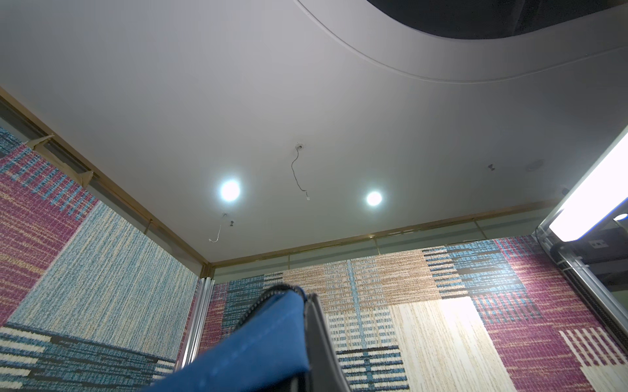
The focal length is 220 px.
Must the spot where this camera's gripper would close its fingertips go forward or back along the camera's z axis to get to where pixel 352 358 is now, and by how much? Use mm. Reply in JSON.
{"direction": "forward", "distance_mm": 436}

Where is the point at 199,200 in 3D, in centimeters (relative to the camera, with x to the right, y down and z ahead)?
(-98.9, 9.5, 213.1)

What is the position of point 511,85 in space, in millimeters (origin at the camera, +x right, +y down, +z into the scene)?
(1410, -657, 1478)

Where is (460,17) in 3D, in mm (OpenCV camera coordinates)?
(1106, -1118, 1528)

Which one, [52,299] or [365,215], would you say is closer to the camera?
[52,299]

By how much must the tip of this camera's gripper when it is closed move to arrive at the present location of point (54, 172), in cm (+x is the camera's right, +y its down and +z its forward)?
(-45.2, -7.9, 30.8)

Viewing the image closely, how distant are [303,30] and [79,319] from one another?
1409mm

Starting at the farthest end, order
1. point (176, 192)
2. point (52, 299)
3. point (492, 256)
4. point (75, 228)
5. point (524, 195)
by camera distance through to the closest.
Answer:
point (524, 195) → point (176, 192) → point (492, 256) → point (75, 228) → point (52, 299)

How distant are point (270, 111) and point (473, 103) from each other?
56.83 inches

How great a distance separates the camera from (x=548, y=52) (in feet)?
4.44

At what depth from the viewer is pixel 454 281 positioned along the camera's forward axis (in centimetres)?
57.8

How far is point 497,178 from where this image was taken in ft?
6.78

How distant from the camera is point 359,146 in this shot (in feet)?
5.83

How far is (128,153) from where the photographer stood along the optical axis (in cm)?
174.0

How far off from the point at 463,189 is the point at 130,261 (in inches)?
102.02

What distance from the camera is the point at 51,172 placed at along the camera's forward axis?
1.306 feet

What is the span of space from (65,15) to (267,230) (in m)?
2.05

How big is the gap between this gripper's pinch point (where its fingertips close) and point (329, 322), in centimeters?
57.6

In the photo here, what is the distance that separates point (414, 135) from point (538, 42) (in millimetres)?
795

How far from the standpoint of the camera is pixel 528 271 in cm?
55.7

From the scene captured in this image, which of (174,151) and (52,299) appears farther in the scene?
(174,151)

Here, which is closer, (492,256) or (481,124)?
(492,256)

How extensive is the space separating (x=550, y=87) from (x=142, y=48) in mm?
2624

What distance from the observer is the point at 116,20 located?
46.10 inches

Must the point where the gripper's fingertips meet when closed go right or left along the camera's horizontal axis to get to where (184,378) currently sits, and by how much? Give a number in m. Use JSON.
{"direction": "left", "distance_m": 0.028}

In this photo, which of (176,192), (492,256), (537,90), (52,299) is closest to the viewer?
(52,299)

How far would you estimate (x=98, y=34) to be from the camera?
121.0cm
